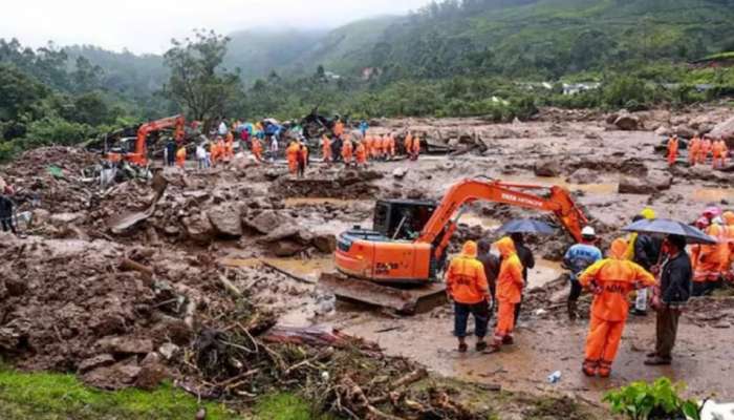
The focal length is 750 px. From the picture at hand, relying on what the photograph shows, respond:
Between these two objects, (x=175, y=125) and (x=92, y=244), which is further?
(x=175, y=125)

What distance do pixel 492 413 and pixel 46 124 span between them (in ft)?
126

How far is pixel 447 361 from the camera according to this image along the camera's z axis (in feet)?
31.4

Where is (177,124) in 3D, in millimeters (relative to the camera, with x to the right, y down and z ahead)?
(-8544, -3858, 33844)

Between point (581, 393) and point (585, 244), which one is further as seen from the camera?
point (585, 244)

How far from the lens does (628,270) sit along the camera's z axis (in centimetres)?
820

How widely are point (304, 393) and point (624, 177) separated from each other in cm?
2016

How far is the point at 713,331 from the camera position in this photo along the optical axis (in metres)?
9.94

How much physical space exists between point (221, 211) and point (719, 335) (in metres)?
11.3

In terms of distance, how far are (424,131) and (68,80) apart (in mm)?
52868

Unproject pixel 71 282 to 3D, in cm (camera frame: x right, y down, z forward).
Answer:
(-403, 99, 1023)

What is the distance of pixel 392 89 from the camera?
73625mm

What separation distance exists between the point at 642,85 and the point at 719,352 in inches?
2005

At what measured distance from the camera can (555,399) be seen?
7.90 m

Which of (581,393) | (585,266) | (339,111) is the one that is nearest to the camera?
(581,393)

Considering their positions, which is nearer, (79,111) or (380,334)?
(380,334)

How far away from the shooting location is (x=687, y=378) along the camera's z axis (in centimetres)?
844

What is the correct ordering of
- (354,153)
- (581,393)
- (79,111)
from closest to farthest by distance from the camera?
(581,393) → (354,153) → (79,111)

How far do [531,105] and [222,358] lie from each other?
47983 mm

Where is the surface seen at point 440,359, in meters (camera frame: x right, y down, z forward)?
(0.95, 1.93, 9.68)

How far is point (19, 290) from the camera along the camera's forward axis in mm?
9891

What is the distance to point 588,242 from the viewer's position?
427 inches

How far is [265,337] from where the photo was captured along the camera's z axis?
964cm
